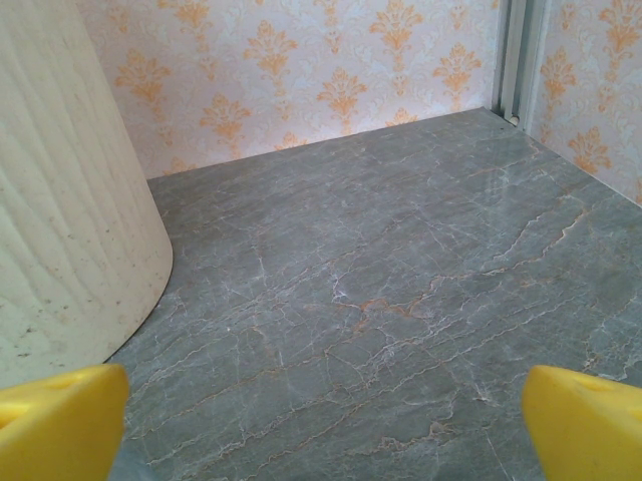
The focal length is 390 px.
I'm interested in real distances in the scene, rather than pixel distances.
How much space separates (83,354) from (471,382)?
0.213m

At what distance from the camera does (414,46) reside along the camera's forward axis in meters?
0.448

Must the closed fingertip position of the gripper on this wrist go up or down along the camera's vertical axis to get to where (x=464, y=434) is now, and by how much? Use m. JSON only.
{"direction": "down", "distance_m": 0.052}

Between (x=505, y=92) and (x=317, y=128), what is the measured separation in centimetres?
23.0

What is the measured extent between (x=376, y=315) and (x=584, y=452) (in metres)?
0.162

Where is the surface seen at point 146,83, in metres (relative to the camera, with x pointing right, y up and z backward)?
(-0.195, 0.168, -0.426)

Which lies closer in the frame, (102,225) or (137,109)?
(102,225)

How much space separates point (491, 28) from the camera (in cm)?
44.9

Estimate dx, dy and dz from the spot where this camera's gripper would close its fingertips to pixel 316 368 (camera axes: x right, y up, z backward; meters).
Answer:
(-0.005, -0.036, -0.118)

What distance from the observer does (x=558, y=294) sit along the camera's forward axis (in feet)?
0.738

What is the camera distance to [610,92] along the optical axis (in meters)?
0.357

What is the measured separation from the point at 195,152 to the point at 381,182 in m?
0.246

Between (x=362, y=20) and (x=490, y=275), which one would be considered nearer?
(x=490, y=275)

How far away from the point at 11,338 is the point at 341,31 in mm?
402

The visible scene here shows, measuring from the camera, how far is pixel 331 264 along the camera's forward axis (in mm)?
278

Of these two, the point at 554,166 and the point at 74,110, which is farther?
the point at 554,166

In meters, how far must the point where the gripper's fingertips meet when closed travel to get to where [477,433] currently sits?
0.115

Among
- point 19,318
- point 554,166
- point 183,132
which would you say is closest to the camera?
point 19,318

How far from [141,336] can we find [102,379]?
0.602 feet

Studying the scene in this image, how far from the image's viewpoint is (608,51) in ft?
1.147

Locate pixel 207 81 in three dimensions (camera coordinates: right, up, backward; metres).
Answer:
(-0.132, 0.174, -0.435)

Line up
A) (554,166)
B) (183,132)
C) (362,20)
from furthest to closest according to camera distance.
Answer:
(183,132), (362,20), (554,166)

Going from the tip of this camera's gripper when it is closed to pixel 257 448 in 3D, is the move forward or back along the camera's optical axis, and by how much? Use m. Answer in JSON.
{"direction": "forward", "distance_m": 0.089}

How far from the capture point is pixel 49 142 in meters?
0.185

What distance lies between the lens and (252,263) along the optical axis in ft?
0.957

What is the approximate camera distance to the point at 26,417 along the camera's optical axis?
0.066 m

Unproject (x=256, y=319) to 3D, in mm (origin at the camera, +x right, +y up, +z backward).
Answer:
(-43, -51, -246)
